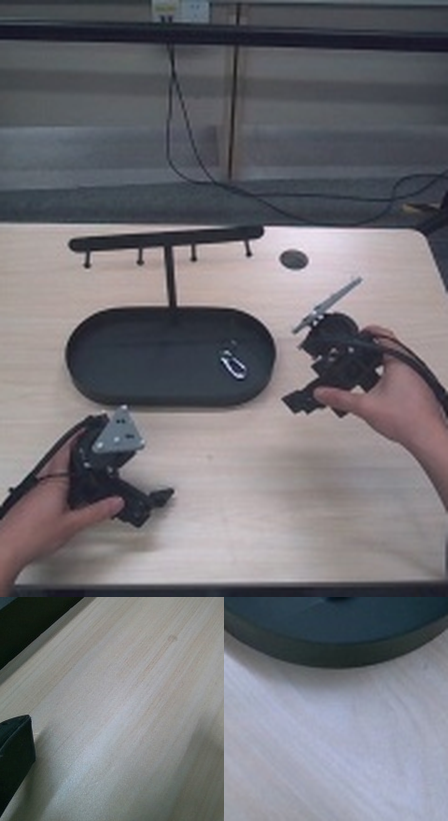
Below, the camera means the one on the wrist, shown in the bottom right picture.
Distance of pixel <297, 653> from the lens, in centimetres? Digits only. 19.2
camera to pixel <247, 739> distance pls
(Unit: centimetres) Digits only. 19.4
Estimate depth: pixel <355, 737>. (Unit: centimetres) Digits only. 19.8
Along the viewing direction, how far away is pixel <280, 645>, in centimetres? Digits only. 18.8
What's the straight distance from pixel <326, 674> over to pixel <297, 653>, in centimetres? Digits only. 1.8
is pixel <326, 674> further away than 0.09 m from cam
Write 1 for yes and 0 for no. 1
